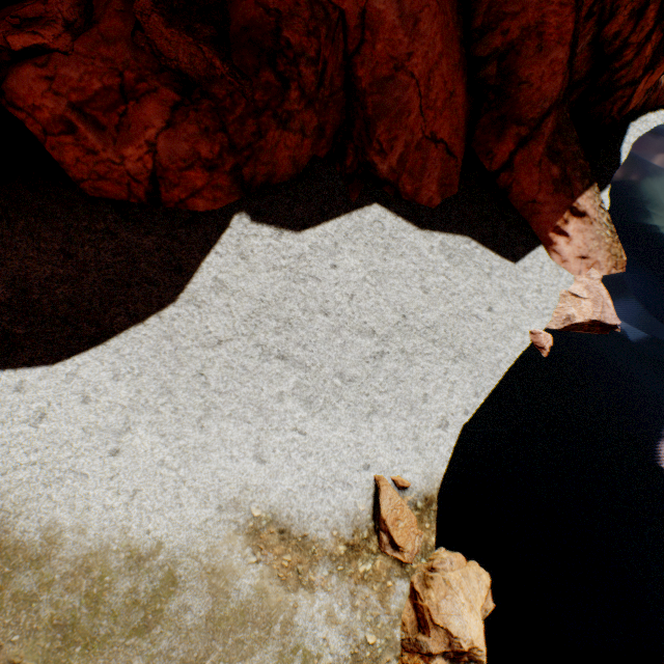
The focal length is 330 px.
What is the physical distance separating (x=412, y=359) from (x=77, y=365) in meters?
7.41

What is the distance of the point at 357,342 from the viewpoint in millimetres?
8141

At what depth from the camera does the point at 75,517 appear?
557cm

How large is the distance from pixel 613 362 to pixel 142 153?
14033mm

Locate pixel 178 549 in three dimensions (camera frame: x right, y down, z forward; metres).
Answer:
(-2.62, 3.72, 5.68)

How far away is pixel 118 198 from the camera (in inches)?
298

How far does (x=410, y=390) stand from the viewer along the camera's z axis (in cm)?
827

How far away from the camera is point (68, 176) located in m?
7.45

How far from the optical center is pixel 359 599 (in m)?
6.23

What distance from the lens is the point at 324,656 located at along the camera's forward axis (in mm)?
5691

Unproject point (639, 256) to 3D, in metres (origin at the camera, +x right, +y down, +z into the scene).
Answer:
(12.04, -2.94, 12.99)

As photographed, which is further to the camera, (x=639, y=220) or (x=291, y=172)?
(x=639, y=220)

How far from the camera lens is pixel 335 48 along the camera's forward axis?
7.98 m

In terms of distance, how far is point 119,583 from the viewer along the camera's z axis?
5324mm

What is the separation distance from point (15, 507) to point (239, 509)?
11.8 feet

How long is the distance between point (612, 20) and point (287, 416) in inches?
758

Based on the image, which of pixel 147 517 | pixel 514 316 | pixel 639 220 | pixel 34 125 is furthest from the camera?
pixel 639 220

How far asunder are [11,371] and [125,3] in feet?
26.5

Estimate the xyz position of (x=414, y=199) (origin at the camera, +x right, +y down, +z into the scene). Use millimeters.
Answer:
(2413, -3869, 9711)

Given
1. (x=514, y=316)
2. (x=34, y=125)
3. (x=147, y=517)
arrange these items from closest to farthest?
(x=147, y=517) → (x=34, y=125) → (x=514, y=316)

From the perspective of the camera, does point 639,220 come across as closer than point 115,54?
No

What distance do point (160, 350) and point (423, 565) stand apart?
7094 millimetres

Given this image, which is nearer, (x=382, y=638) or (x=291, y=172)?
(x=382, y=638)
